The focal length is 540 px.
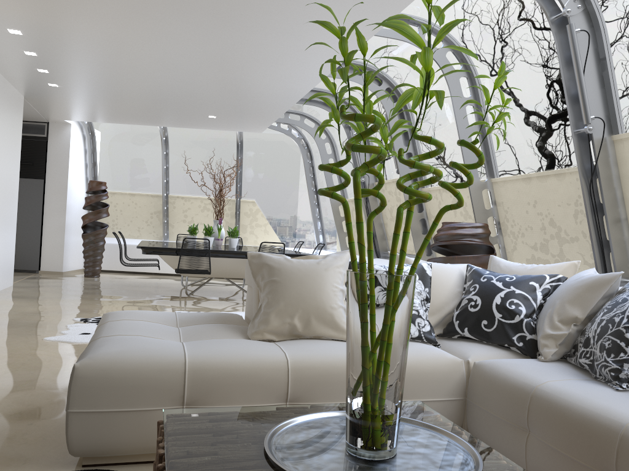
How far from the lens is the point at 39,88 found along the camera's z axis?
7.77m

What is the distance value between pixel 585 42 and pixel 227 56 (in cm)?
349

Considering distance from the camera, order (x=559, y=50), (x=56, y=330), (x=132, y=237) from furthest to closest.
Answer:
(x=132, y=237), (x=56, y=330), (x=559, y=50)

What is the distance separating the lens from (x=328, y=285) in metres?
2.95

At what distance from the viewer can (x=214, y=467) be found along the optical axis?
1.40 metres

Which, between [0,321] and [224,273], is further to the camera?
[224,273]

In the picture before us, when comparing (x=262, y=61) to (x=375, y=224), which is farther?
(x=375, y=224)

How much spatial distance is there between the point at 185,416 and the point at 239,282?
9297 millimetres

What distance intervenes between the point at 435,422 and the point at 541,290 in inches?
58.6

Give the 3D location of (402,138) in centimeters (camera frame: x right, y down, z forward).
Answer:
(114, -127, 710)

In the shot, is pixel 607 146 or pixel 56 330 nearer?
pixel 607 146

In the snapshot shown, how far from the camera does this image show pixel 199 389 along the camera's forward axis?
2352 millimetres

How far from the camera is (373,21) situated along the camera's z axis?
467cm

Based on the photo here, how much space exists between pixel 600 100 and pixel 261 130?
6736 millimetres

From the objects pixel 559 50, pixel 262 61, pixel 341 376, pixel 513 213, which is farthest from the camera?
pixel 262 61

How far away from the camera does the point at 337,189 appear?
169 cm

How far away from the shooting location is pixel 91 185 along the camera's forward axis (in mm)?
10170

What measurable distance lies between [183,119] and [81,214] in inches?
137

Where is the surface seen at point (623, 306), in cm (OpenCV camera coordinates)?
(134, 31, 237)

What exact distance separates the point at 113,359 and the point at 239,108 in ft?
21.2

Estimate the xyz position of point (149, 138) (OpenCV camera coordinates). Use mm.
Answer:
(-3439, -2017, 11360)

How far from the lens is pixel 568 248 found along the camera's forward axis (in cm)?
484

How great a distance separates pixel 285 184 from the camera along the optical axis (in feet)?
38.5
